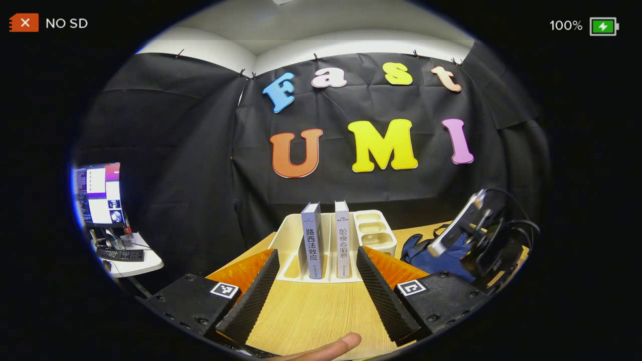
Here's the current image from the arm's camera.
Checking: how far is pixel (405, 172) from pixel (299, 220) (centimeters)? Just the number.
54.6
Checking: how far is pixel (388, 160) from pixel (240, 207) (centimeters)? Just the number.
87.3
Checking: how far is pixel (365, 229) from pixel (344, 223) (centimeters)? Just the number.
12.6
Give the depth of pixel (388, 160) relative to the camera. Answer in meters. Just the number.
0.711
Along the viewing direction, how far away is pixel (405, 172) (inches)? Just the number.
27.2
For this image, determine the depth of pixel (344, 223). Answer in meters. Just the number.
0.361
